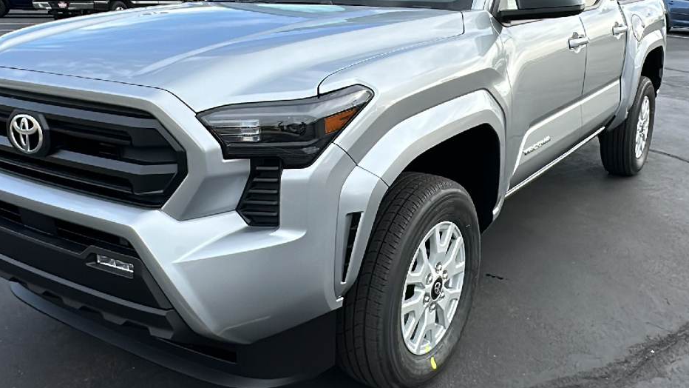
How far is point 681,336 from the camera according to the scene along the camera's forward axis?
3148mm

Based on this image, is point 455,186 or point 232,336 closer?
point 232,336

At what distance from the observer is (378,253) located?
2358mm

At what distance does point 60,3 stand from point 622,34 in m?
18.0

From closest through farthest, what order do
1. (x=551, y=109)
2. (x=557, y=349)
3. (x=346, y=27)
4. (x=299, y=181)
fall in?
(x=299, y=181), (x=346, y=27), (x=557, y=349), (x=551, y=109)

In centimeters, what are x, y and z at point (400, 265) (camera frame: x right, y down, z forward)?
(19, 24, 238)

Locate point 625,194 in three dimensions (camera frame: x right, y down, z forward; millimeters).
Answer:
(2093, 2, 5097)

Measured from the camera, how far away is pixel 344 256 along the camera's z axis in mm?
2220

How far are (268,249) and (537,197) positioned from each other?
11.1 ft

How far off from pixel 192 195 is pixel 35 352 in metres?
1.49

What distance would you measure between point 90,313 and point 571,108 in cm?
277

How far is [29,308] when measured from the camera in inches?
135

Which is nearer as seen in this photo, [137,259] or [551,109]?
[137,259]

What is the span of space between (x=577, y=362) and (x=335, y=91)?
1.64 meters

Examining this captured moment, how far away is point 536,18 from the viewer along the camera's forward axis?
10.8ft

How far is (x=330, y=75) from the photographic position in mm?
2195

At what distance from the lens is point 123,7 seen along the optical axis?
1996 cm

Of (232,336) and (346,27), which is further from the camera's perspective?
(346,27)

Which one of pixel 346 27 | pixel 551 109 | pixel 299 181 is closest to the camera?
pixel 299 181

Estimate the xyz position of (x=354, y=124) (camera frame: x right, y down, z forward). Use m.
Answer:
(0.03, -0.22, 2.18)

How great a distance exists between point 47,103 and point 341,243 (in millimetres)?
1080

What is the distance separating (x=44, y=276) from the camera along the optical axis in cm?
236

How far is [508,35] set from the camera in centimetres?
312
